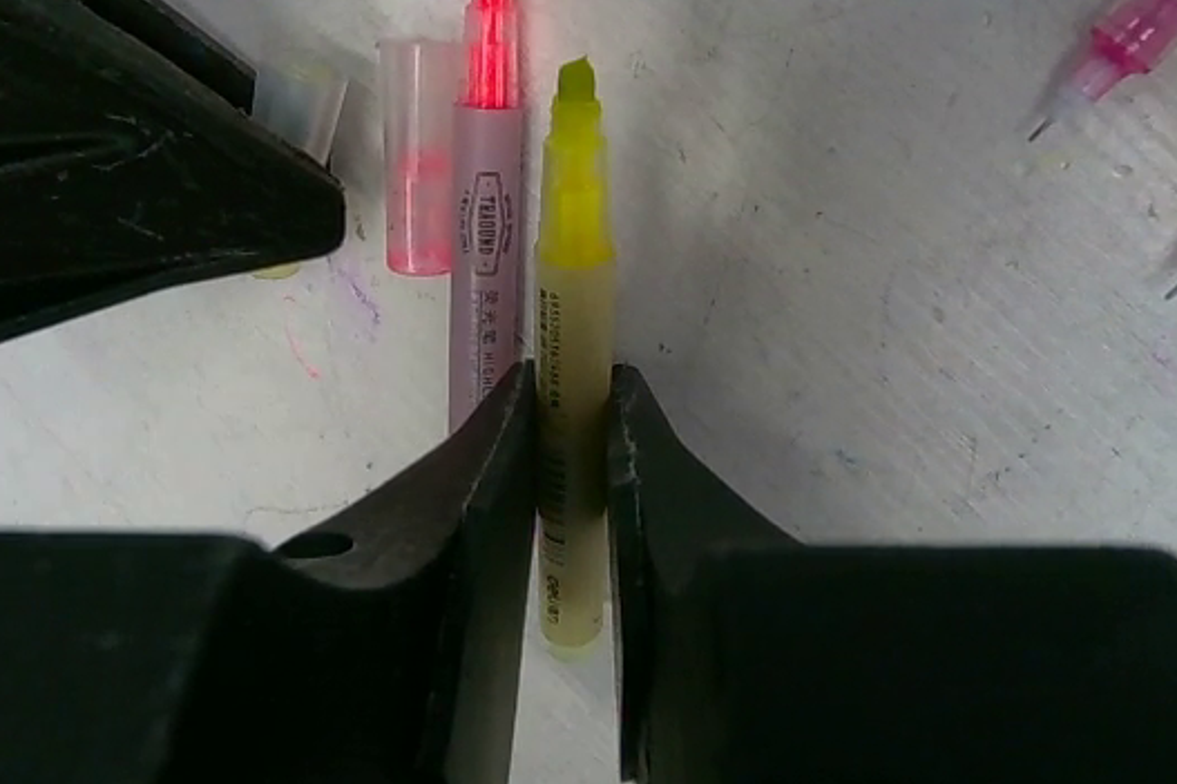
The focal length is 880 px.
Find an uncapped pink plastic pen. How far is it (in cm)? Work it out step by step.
Pixel: (490, 186)
Edge pixels: (454, 179), (518, 180)
Apparent span = √((518 - 454)² + (180 - 179)²) = 64 px
Actual span ≈ 1.0 cm
Distance from the camera = focal length × actual span / apparent span = 880 × 1.0 / 64 = 13.8 cm
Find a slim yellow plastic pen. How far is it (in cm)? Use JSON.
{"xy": [572, 217], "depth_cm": 11.4}
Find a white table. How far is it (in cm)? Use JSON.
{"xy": [903, 479], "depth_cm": 13.8}
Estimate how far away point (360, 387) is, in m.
0.173
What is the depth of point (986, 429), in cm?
13.1
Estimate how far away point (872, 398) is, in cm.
13.6
